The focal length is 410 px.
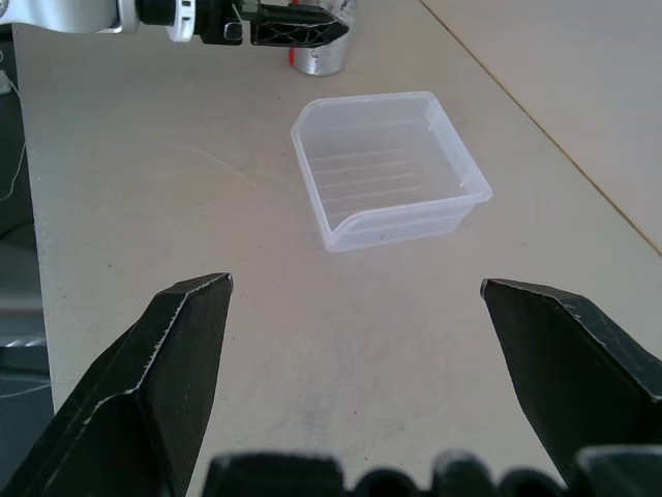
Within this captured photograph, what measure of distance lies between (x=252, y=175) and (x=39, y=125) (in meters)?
0.163

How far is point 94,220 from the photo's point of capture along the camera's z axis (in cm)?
26.7

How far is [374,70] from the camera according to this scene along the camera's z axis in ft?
1.274

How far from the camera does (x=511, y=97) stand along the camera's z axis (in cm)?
39.9

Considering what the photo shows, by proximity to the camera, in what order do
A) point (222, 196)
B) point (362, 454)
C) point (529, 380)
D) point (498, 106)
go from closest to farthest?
point (529, 380) < point (362, 454) < point (222, 196) < point (498, 106)

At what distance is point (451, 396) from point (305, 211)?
0.151 meters

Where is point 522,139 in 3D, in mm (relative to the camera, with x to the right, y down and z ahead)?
(175, -99, 365)

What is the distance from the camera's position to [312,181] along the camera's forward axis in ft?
0.916

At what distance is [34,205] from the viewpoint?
0.864 feet

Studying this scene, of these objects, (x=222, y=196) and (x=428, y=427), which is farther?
(x=222, y=196)

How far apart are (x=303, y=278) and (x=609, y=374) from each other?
208 millimetres

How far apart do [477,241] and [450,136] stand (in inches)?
3.10

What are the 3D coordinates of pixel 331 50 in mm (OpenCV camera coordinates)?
(3, -172, 351)

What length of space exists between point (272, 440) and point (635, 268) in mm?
284

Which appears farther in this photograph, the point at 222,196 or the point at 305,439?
the point at 222,196

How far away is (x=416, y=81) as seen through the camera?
389 mm

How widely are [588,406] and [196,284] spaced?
77 mm

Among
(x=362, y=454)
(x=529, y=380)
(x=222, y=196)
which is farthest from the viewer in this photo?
(x=222, y=196)

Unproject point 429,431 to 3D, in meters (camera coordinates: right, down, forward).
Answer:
(0.056, 0.099, 0.223)

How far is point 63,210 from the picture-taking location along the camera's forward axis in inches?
10.49

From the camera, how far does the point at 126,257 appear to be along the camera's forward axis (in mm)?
256

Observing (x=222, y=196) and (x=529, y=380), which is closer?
(x=529, y=380)

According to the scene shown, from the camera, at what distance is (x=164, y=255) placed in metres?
0.259
